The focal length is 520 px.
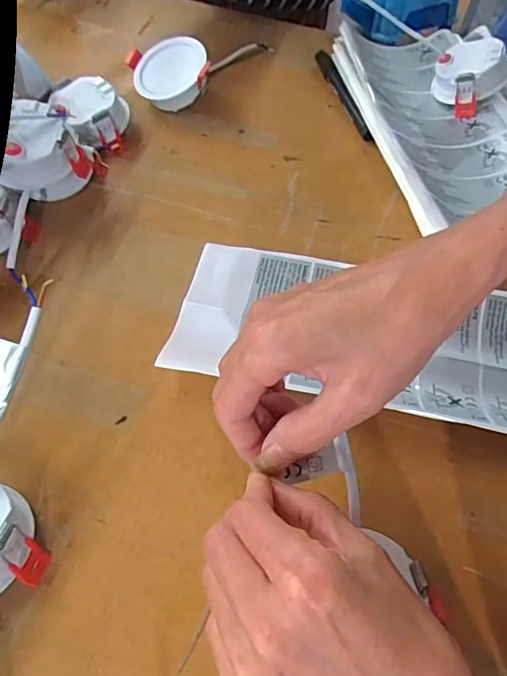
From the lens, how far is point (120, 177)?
1.496 feet

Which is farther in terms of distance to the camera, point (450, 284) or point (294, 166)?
point (294, 166)

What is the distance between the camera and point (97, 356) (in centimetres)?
35.2

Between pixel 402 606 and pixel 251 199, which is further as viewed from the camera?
pixel 251 199

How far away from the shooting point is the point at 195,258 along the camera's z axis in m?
0.403

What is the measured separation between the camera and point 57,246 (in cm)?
40.7

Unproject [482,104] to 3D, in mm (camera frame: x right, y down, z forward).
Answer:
(214, -217, 491)

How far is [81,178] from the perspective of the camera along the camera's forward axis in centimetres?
41.0

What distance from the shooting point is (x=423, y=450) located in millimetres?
327

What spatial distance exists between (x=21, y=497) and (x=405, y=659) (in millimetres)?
218

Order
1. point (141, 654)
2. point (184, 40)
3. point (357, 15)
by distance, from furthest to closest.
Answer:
point (357, 15) > point (184, 40) > point (141, 654)

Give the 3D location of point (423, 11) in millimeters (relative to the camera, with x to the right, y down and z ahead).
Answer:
(715, -1368, 2216)

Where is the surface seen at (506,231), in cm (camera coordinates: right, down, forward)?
(10.6, -4.4, 21.9)

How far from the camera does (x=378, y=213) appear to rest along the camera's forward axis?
0.448 metres

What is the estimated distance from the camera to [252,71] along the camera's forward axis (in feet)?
1.787

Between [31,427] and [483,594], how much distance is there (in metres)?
0.274

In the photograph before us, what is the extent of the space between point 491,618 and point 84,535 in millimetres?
220

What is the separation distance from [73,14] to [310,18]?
0.348 m

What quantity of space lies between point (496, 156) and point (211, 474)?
0.369 meters

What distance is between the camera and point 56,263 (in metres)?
0.398

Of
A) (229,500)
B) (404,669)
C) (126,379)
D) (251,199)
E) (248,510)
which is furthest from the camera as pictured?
(251,199)

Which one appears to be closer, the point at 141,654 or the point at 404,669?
the point at 404,669

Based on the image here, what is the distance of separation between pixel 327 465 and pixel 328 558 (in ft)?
0.278
